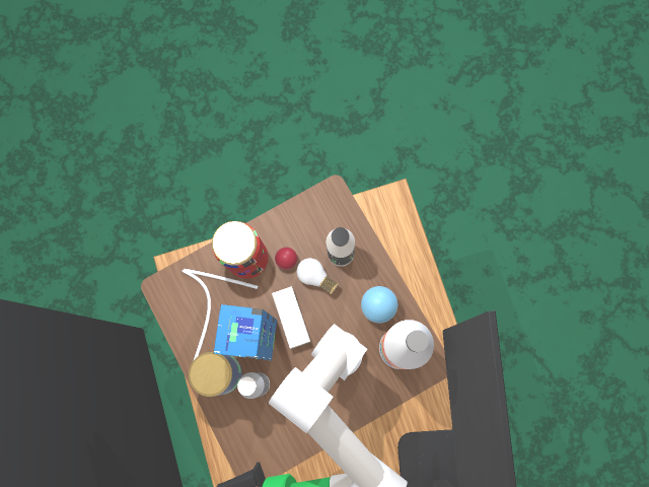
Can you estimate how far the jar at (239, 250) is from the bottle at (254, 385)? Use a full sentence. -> The distance from the bottle at (254, 385) to the jar at (239, 250) is 22.3 centimetres.
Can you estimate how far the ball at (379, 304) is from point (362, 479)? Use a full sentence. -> The distance from point (362, 479) to the ball at (379, 304) is 30.7 centimetres.
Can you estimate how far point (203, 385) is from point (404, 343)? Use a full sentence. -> The distance from point (404, 343) to point (203, 385) is 36.1 centimetres.
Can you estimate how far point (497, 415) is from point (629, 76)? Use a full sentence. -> The distance from point (629, 76) to point (497, 415) is 188.3 centimetres.
